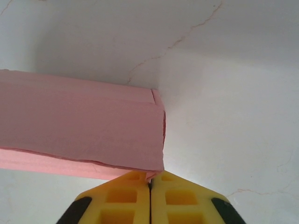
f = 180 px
From this vantage point, how far off is the paper box at pixel 79,131? Reply in plain English.
The z-distance from the camera to the paper box at pixel 79,131 is 9.1 cm.
Say the depth of point 183,23. Reply in plain English.
Seen from the camera, point 183,23 lies at a depth of 17.3 cm.
Point 284,80 to the paper box at pixel 79,131, how far? Reply in plain English.
The distance separating point 284,80 and the paper box at pixel 79,131 is roughly 17.8 cm.
Tell me whether point 219,37 is closer to the camera than point 37,179.
Yep
How much distance separates the camera from point 101,74? Reply in plain English.
By my estimate, point 101,74 is 19.8 cm from the camera.
